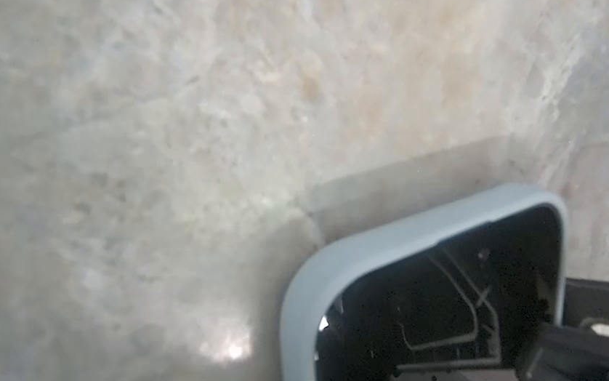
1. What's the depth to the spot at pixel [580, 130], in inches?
Looks like 5.0 in.
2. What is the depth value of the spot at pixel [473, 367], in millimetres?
The spot at pixel [473, 367] sits about 110 mm away.
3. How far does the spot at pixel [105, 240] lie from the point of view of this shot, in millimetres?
75 mm, roughly.
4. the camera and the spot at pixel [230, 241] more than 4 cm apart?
Yes.
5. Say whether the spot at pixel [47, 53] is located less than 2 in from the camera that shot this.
No.
